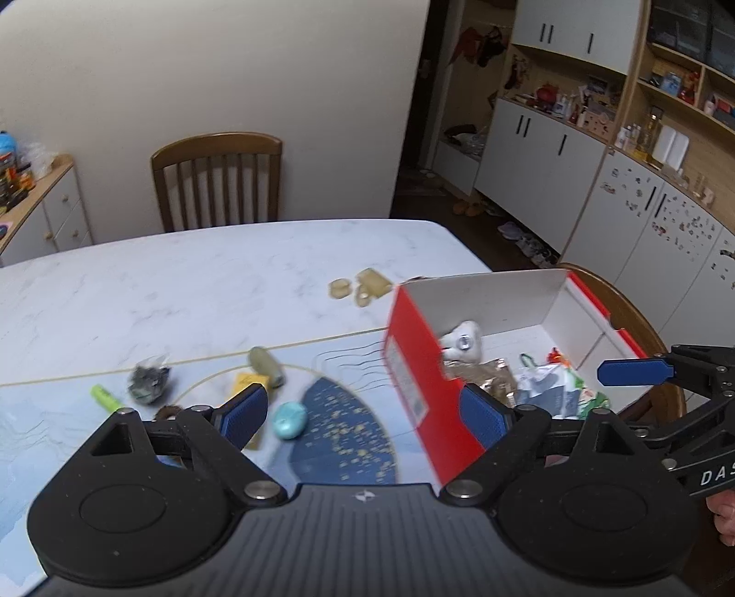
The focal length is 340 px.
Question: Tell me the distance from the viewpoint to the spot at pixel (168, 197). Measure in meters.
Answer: 1.01 meters

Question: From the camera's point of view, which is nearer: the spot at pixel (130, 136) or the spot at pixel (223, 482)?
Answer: the spot at pixel (223, 482)

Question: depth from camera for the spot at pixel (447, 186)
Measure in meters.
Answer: 2.86 meters

